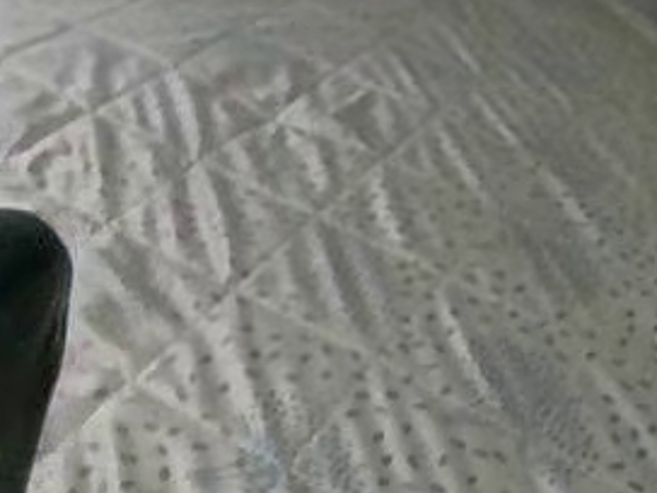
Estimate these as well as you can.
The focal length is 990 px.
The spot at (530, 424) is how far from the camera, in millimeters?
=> 557 millimeters.
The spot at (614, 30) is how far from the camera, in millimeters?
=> 1011 millimeters.
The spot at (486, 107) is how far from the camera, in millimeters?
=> 828 millimeters.
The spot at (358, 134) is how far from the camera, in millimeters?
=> 755 millimeters.
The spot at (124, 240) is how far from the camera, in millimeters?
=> 611 millimeters.
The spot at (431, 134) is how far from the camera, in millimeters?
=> 776 millimeters.
